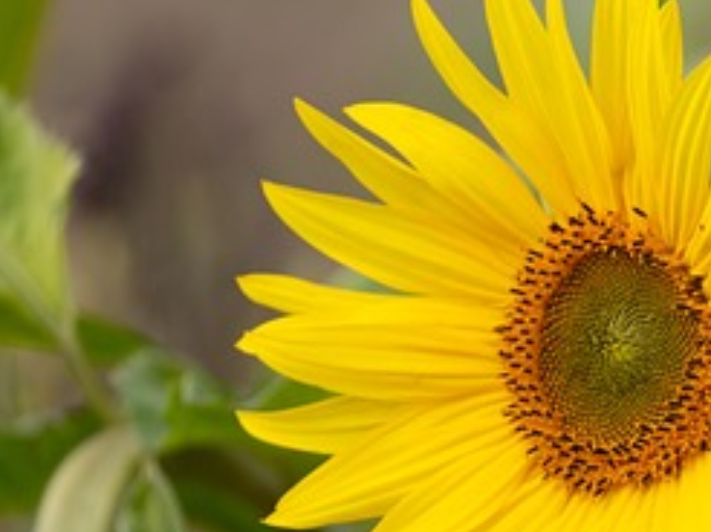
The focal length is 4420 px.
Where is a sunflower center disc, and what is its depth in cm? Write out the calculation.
Position in the image: (614, 357)
Edges: (585, 215), (640, 484)
Size in pixels = sqrt((640 - 585)^2 + (484 - 215)^2) = 275 px
Real size ≈ 4.9 cm
Depth = focal length * real size / size in pixels = 4420 * 4.9 / 275 = 78.8 cm
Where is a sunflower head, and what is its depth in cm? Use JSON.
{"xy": [570, 351], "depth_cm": 80.3}
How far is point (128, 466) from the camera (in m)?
0.928
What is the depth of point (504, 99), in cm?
78.6
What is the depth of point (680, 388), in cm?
78.5
